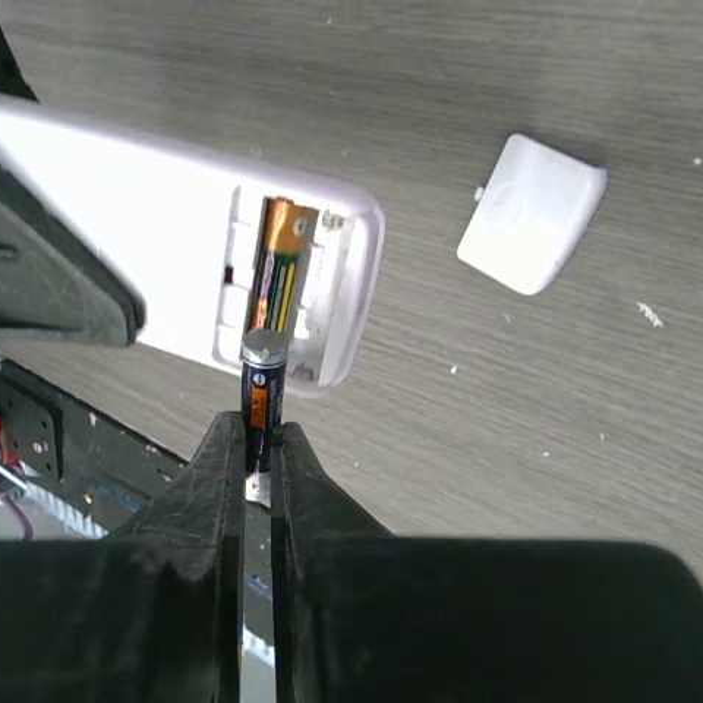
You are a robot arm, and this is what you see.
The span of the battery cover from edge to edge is 4 cm.
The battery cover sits 22 cm from the camera.
